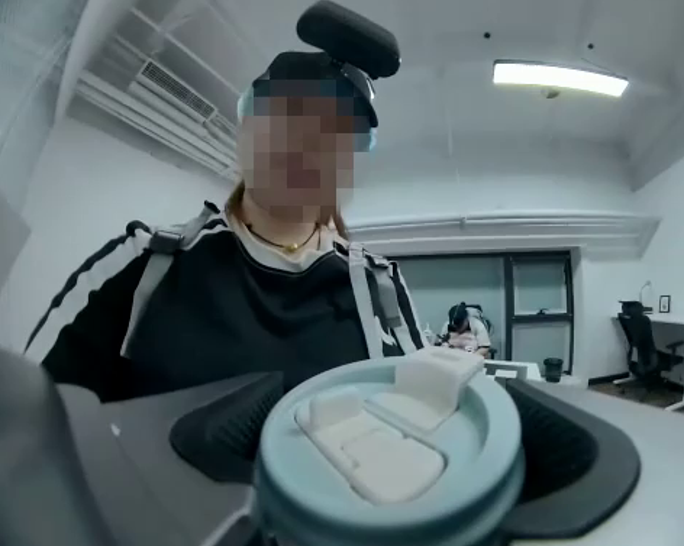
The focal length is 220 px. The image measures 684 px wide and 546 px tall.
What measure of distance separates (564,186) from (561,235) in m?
0.636

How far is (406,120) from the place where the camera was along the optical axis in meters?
2.241

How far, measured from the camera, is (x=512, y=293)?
7.218 ft

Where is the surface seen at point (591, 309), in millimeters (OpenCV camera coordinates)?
(2817, 433, 1481)

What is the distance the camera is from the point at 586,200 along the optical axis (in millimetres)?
1519

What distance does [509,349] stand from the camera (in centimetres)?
214.0

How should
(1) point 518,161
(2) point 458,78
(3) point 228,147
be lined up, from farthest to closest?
(3) point 228,147
(1) point 518,161
(2) point 458,78

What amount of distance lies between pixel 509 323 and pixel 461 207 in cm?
159.8

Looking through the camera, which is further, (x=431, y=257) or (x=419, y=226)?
(x=431, y=257)

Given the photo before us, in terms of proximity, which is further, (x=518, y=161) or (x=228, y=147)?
(x=228, y=147)

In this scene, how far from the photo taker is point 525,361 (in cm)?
203.9

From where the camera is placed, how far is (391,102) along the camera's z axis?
2.032 m

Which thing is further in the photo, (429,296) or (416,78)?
(429,296)

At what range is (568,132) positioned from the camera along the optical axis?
4.952ft

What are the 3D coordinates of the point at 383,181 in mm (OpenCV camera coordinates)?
(516, -1225, 2762)

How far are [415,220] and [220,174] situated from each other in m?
2.465

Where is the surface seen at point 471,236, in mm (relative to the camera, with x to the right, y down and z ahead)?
(1471, -430, 2202)

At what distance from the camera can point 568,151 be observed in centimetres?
160.5

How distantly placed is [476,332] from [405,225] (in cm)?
132.5

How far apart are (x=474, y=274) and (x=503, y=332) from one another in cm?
85.9

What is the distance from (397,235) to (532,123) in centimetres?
220.7

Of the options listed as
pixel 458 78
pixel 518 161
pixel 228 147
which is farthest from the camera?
pixel 228 147

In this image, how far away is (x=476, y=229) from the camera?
210.2 centimetres
